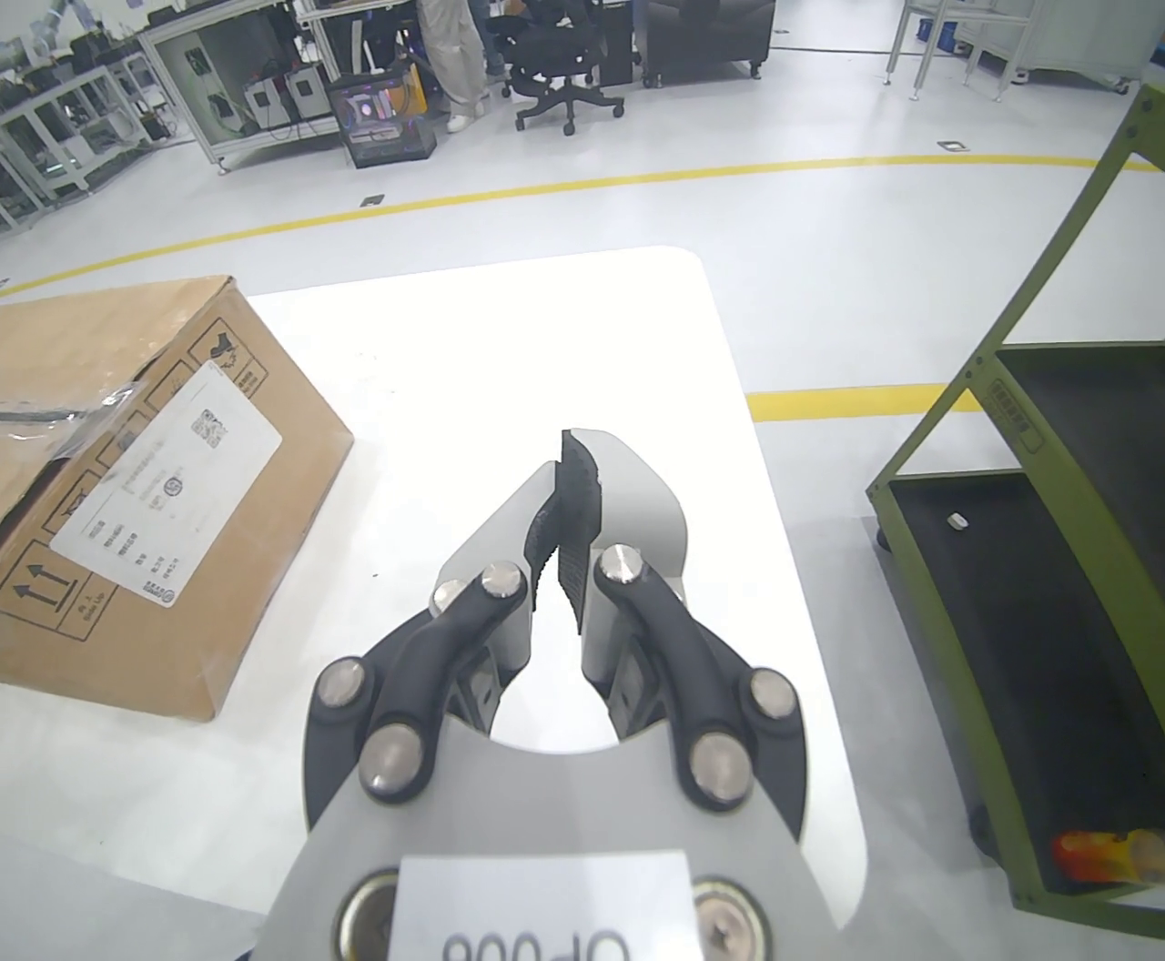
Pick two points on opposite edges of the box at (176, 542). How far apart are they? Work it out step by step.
True size ≈ 27.0 cm
Edges: (176, 282), (176, 714)
Apparent size = 714 − 282 = 432 px
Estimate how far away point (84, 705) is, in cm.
28.6
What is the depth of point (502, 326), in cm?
45.7
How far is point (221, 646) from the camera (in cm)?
28.2
